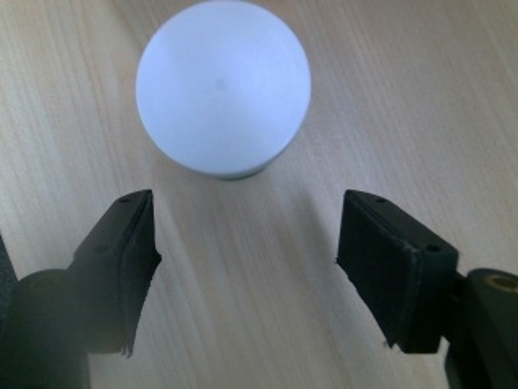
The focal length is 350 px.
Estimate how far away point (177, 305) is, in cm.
13.7
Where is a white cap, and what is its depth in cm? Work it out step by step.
Location: (222, 80)
Endpoints: (146, 48), (299, 125)
Size in pixels = sqrt((299 - 146)^2 + (125 - 48)^2) = 171 px
True size ≈ 4.1 cm
Distance from the camera = focal length * true size / size in pixels = 350 * 4.1 / 171 = 8.4 cm
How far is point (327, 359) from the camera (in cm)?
13.1
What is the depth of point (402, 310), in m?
0.071
